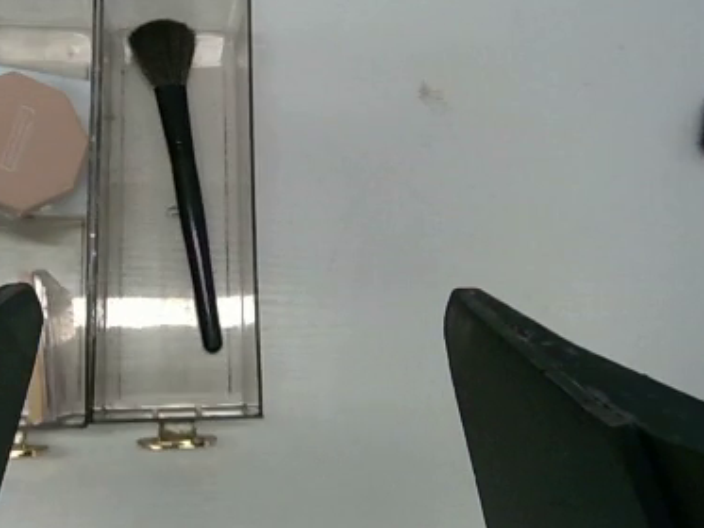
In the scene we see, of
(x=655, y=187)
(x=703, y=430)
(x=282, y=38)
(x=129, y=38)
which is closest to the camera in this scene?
(x=703, y=430)

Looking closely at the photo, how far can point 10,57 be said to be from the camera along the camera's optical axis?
0.395 metres

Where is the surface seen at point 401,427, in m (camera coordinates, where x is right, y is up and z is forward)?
(0.026, -0.089, 0.418)

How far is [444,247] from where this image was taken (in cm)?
44.2

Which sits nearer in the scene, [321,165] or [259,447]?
[259,447]

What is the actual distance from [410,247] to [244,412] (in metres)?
0.133

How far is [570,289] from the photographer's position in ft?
1.501

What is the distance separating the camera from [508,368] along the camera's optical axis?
4.57 inches

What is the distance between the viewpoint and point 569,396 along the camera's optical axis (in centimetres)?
9.3

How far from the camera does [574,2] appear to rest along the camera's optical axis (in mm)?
491

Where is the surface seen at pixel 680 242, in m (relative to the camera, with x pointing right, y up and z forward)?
(0.203, 0.014, 0.481)

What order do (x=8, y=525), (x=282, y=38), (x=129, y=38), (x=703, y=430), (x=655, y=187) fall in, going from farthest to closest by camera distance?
(x=655, y=187) → (x=282, y=38) → (x=129, y=38) → (x=8, y=525) → (x=703, y=430)

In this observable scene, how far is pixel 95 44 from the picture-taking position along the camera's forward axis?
1.157 ft

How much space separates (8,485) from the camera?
1.190ft

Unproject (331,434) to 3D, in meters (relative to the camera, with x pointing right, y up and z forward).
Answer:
(-0.012, -0.092, 0.408)

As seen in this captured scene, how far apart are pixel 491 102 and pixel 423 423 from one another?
19.9cm

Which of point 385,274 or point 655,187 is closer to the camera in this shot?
point 385,274

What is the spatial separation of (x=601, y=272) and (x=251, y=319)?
0.214m

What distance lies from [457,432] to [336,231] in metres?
0.131

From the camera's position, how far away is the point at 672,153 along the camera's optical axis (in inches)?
19.31

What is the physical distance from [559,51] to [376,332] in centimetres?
22.0

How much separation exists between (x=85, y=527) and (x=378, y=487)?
0.155m

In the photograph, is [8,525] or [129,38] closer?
[8,525]
